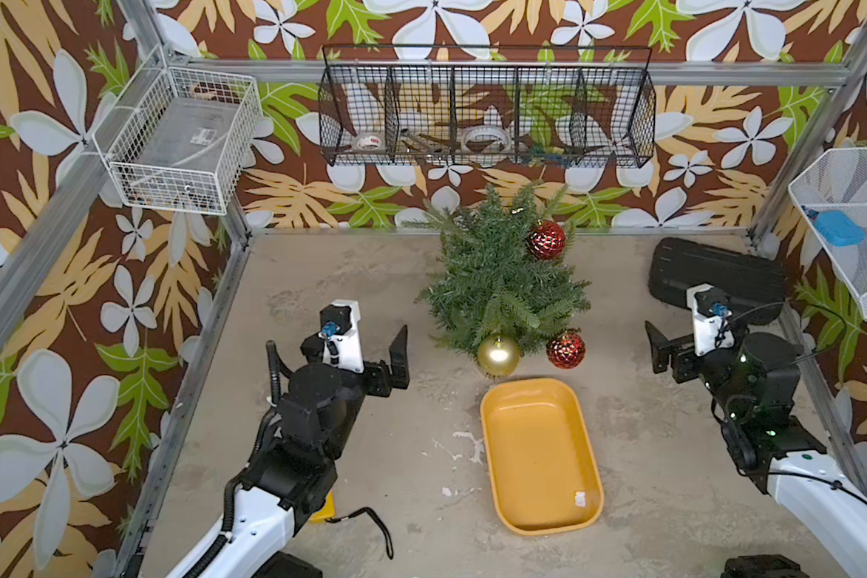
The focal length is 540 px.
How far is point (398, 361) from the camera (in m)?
0.719
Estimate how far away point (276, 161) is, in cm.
112.5
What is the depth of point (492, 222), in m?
0.725
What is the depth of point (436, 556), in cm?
80.8
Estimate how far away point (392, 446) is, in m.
0.918
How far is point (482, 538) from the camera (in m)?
0.826
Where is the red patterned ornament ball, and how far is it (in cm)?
(546, 239), 73.5 cm
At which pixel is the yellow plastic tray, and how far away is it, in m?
(545, 481), 0.858 m
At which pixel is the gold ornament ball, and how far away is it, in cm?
(498, 355), 73.0 cm
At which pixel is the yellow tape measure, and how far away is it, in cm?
(388, 543), 81.6 cm
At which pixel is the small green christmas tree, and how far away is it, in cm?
(485, 279), 78.2 cm
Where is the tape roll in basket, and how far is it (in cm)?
(496, 137), 99.5 cm
